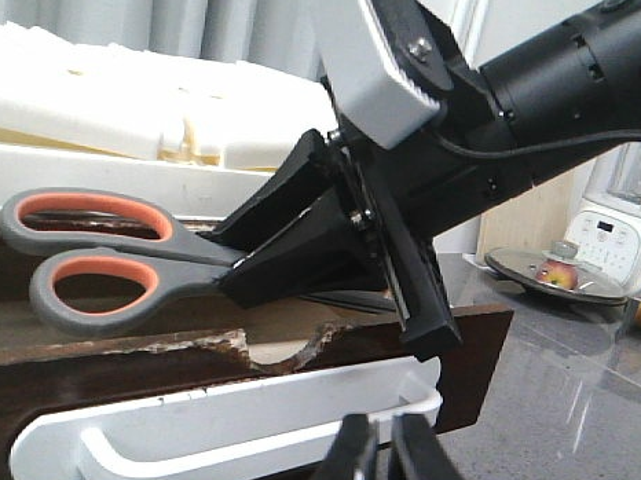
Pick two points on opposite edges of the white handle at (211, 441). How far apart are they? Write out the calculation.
Actual size: about 18.0 cm
Opposite edges: (13, 474), (440, 403)
Size in the image = sqrt((440 - 13)^2 + (474 - 403)^2) = 433 px
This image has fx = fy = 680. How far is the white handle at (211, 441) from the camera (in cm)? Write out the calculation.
Distance = focal length * actual size / size in the image = 680 * 18.0 / 433 = 28.3 cm
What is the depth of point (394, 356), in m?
0.346
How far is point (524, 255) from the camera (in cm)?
128.9
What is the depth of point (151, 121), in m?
0.321
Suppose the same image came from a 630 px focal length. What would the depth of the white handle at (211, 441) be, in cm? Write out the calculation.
Distance = focal length * actual size / size in the image = 630 * 18.0 / 433 = 26.2 cm
